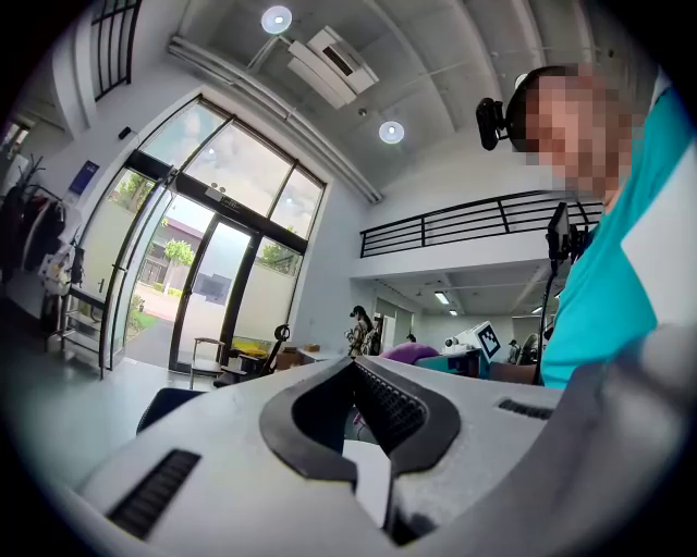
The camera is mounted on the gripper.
Input: How far off is the point at (235, 215) from whoever took this picture? Say it as you would aloud.
Output: Two hundred twenty-eight centimetres.
Input: Would you say the point at (315, 159) lies more than 440 centimetres from where the camera is? Reply YES or NO.
Output: NO.
Input: Give me the direct distance from the point at (499, 327) to the point at (315, 159). Say it as you would aloud.
Output: Seven hundred sixty-six centimetres.
Input: From this vantage point, how far off is the point at (253, 210)? Say it as you would aloud.
Output: Two hundred fifty centimetres.
Input: The point at (493, 211) — depth? Say it as you would aloud.
Output: Two hundred twenty-six centimetres.
Input: Tell me: the point at (209, 230) or the point at (401, 294), which is nearer the camera?
Output: The point at (209, 230).
Input: depth from camera for the point at (499, 327)
Say it as you would aloud.
Output: Four hundred forty-eight centimetres.
